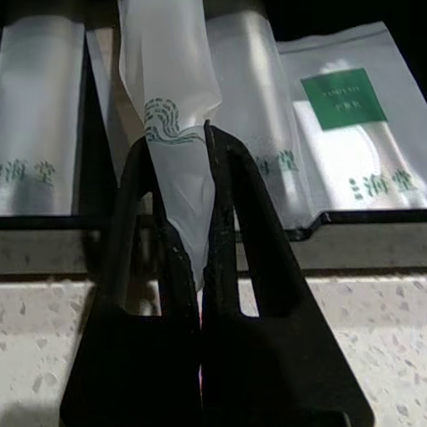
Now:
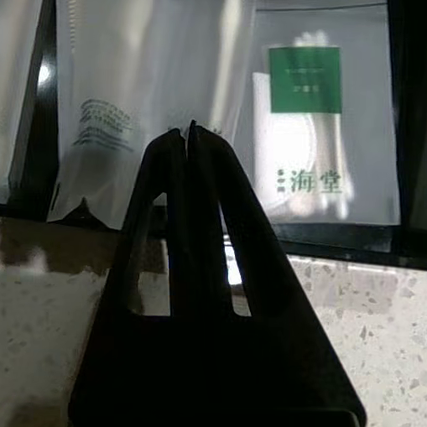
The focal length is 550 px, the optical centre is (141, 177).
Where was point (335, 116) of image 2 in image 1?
[383, 123]
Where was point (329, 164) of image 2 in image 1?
[395, 166]
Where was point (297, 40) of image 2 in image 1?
[323, 69]
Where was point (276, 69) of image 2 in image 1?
[313, 94]
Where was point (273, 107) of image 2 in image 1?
[323, 126]
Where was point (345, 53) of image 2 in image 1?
[369, 71]
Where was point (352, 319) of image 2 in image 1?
out of view
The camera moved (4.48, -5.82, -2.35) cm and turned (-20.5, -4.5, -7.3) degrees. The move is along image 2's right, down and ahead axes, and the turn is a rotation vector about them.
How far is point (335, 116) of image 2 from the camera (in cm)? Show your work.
Same point in image 1: (383, 123)
Lens distortion: small
Corrected for the turn = (383, 123) rotated by (20.5, 4.5, 7.3) degrees = (484, -58)
Disparity in y = -58 - 116 = -174 px
Pixels from centre = -58 - 177 = -235 px
Depth = (focal length * move down - pixels from centre * move ahead) / disparity = (550 * (-5.82) - (-235) * (-2.35)) / (-174) = (-3201 - 552.25) / (-174) = -3753.25 / (-174) = 21.6 cm
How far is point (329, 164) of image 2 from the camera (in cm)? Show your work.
Same point in image 1: (395, 166)
Lens distortion: small
Corrected for the turn = (395, 166) rotated by (20.5, 4.5, 7.3) degrees = (481, -5)
Disparity in y = -5 - 164 = -169 px
Pixels from centre = -5 - 177 = -182 px
Depth = (focal length * move down - pixels from centre * move ahead) / disparity = (550 * (-5.82) - (-182) * (-2.35)) / (-169) = (-3201 - 427.7) / (-169) = -3628.7 / (-169) = 21.5 cm
